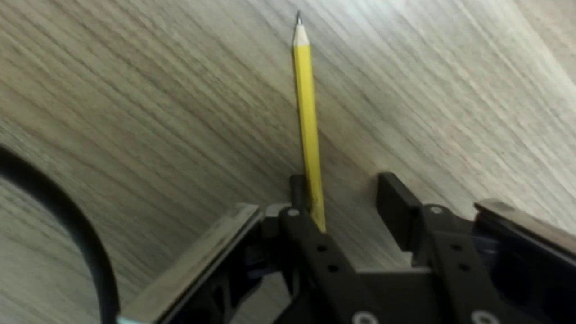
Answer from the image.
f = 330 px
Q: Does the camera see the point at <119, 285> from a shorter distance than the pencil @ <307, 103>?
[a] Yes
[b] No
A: b
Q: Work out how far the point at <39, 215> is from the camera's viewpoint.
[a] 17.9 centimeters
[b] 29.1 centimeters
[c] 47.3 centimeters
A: a
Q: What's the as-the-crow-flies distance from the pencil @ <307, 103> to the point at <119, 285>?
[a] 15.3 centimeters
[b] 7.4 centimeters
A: a
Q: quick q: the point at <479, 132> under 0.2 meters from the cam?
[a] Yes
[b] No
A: a
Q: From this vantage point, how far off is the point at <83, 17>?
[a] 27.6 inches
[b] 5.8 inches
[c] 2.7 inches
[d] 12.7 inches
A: b
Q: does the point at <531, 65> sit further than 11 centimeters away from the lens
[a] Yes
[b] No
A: a
